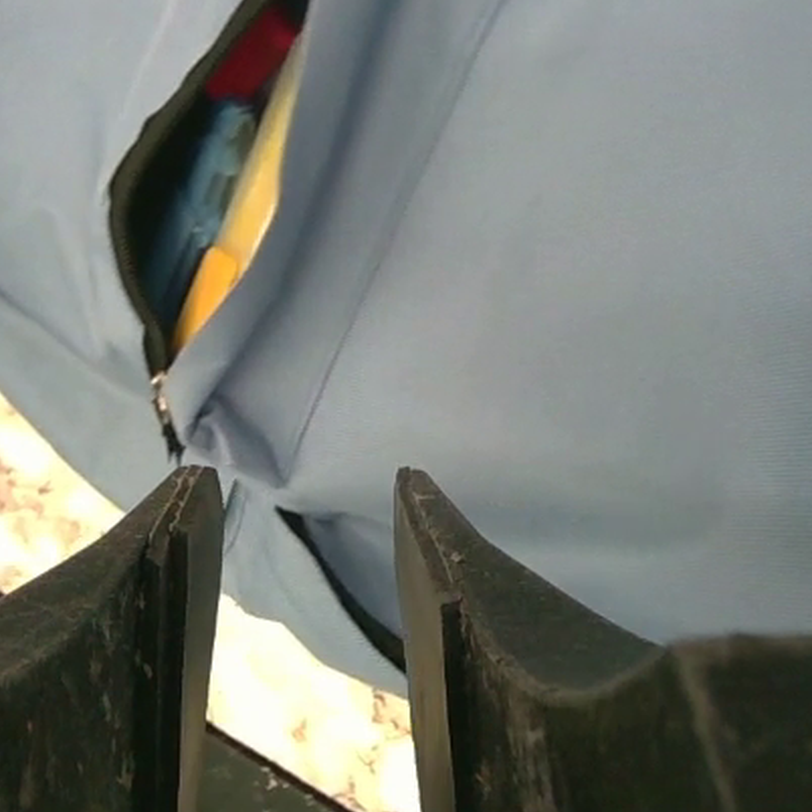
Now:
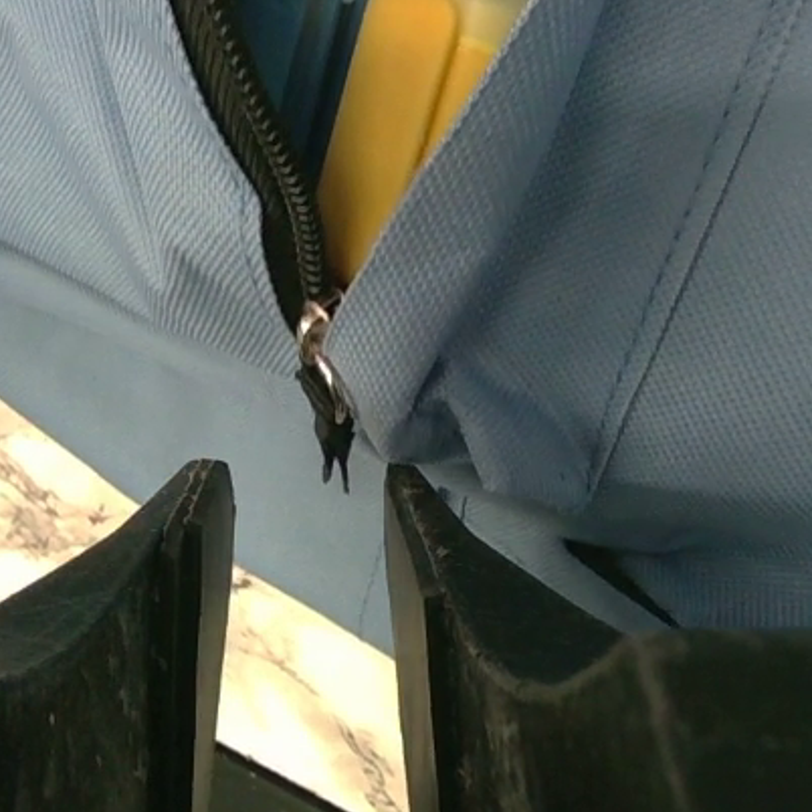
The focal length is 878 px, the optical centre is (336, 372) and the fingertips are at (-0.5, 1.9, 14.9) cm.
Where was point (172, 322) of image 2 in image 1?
[106, 370]
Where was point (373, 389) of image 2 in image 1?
[187, 419]
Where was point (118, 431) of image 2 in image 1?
[71, 427]
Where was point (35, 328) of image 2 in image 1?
[32, 358]
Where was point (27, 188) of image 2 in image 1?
[44, 290]
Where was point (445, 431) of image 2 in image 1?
[212, 437]
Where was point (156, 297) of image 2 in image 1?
[98, 358]
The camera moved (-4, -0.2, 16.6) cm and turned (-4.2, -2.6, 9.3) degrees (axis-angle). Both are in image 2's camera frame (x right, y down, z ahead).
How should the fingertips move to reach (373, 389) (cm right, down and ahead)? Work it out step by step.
Same point in image 1: (187, 419)
Lens distortion: small
Without the rotation = (187, 419) rotated by (4.2, 2.6, -9.3) degrees = (232, 375)
Disparity in x = 232 − 373 = -141 px
Pixels from centre = 232 − 336 = -104 px
Depth = (focal length × move right − pixels from centre × move ahead) ÷ disparity = (878 × (-4) − (-104) × 16.6) ÷ (-141) = (-3512 − (-1726.4)) ÷ (-141) = -1785.6 ÷ (-141) = 12.7 cm
Right of the camera = (x − centre x) × depth ÷ focal length = (373 − 336) × 12.7 ÷ 878 = 0.5 cm
Down from the camera = (y − centre y) × depth ÷ focal length = (389 − 372) × 12.7 ÷ 878 = 0.2 cm
Offset = (right, down, depth) − fingertips = (0.5, 0.2, 12.7) − (-0.5, 1.9, 14.9) = (1.0, -1.7, -2.2) cm
Between the fingers? no
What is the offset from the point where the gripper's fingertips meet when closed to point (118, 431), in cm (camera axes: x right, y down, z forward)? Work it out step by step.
Same point in image 1: (71, 427)
Lens distortion: small
Without the rotation = (71, 427) rotated by (4.2, 2.6, -9.3) degrees = (122, 401)
Disparity in y = 401 − 431 = -30 px
Pixels from centre = 401 − 372 = 29 px
Depth = (focal length × move down − pixels from centre × move ahead) ÷ disparity = (878 × (-0.2) − 29 × 16.6) ÷ (-30) = (-175.6 − 481.4) ÷ (-30) = -657 ÷ (-30) = 21.9 cm
Right of the camera = (x − centre x) × depth ÷ focal length = (118 − 336) × 21.9 ÷ 878 = -5.4 cm
Down from the camera = (y − centre y) × depth ÷ focal length = (431 − 372) × 21.9 ÷ 878 = 1.5 cm
Offset = (right, down, depth) − fingertips = (-5.4, 1.5, 21.9) − (-0.5, 1.9, 14.9) = (-4.9, -0.4, 7.0) cm
Between the fingers? no
